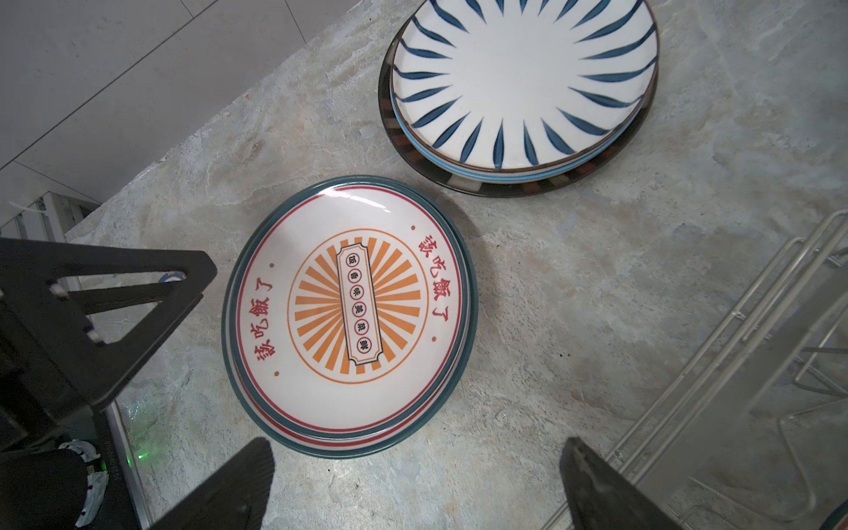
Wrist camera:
The dish rack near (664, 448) is positioned to the gripper's right.
In the gripper frame, the vertical correction needed to align with the top plate near (522, 80) is 11.7 cm up.
The along-axis distance from the fingertips to the dish rack works out to 6.5 cm.
The z-distance from the camera to the top plate near (522, 80) is 24.7 cm.
Relative to the jaws, the side-to-side position of the top plate near (522, 80) is 9.1 cm to the right.
